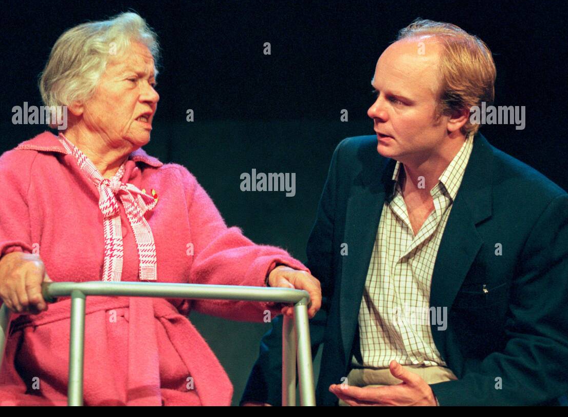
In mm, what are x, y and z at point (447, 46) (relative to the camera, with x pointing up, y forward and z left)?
(446, 2490, -451)

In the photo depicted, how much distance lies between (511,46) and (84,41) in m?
1.50

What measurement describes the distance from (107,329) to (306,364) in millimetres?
506

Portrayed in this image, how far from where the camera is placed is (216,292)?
1.85 meters

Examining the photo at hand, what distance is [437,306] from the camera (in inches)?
93.5

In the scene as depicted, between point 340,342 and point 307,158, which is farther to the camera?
point 307,158

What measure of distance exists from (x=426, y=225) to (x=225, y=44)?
3.40 feet

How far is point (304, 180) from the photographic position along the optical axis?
3240mm

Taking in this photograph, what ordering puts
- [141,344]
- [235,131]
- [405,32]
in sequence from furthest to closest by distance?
[235,131] → [405,32] → [141,344]

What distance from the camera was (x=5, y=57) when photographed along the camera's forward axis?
9.63 ft

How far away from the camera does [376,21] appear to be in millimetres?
3066

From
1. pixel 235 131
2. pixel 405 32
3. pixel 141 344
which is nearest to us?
pixel 141 344

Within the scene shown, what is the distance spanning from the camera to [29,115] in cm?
262

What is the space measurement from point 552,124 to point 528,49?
28 centimetres

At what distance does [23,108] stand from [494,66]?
1.49 m

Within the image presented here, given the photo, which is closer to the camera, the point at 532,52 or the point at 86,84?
the point at 86,84

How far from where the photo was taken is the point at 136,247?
7.18 feet

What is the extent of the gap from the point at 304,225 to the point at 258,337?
1.46 feet

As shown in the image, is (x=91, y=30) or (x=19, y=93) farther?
(x=19, y=93)

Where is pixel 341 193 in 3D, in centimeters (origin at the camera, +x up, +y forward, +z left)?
(4, 260, -16)

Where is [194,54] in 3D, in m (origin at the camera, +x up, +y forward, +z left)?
(0.52, 3.06, 0.30)

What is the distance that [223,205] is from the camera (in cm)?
325

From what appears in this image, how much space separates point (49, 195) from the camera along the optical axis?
84.4 inches
